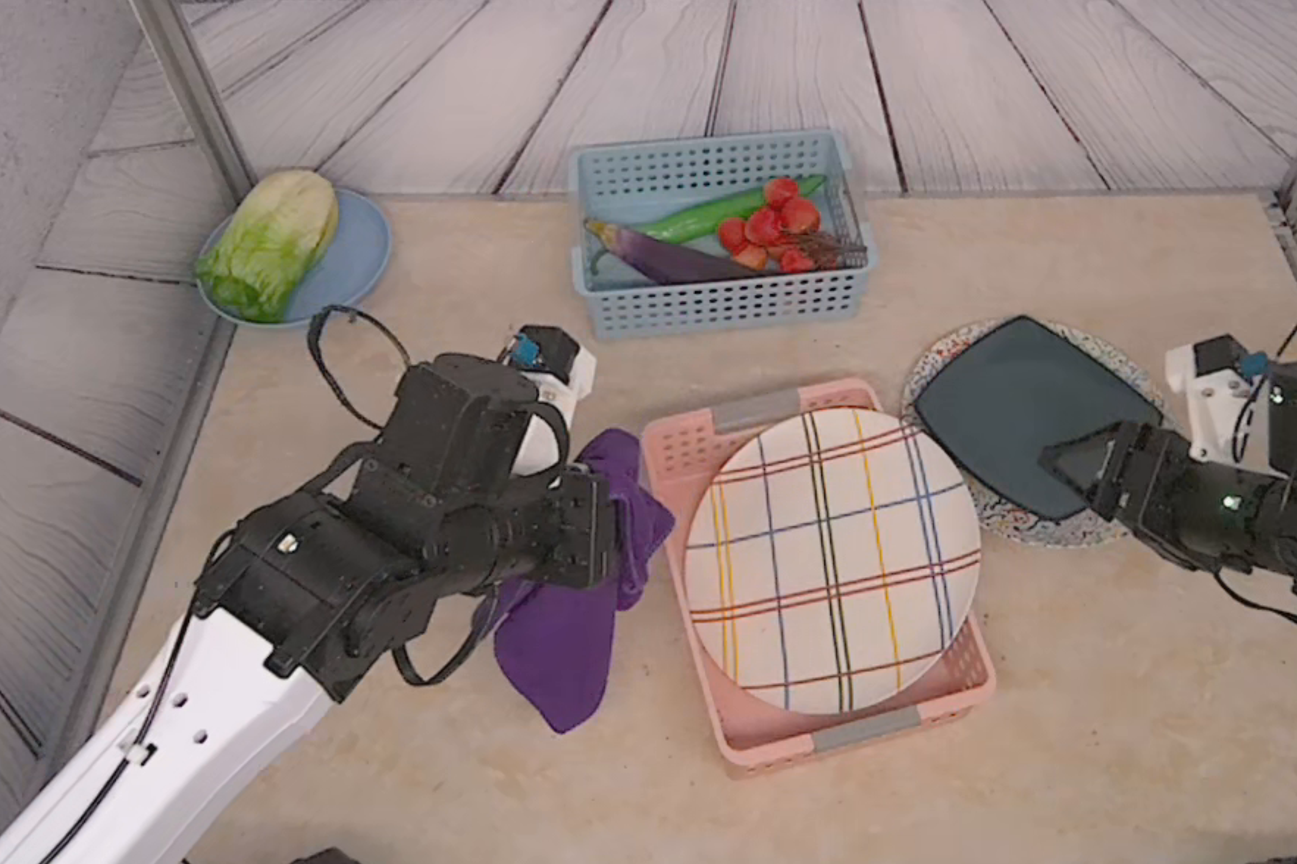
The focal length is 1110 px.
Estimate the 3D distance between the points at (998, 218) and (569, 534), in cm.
75.2
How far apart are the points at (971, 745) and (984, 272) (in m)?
0.484
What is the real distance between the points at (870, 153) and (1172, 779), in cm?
67.1
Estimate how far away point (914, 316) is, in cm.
113.4
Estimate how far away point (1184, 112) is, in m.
1.188
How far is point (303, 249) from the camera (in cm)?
112.6
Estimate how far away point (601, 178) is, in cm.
120.3
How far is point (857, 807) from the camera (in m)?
0.830
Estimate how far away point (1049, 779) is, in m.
0.839
